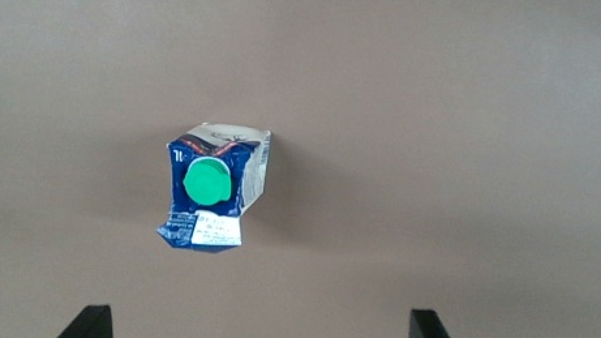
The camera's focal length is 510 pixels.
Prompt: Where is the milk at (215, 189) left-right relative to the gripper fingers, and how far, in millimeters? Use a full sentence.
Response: The side offset from the fingertips to the milk at (215, 189) works out to 46 millimeters left.

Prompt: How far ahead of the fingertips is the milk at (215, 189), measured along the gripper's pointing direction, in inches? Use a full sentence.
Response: The gripper's remaining advance to be level with the milk at (215, 189) is 8 inches.

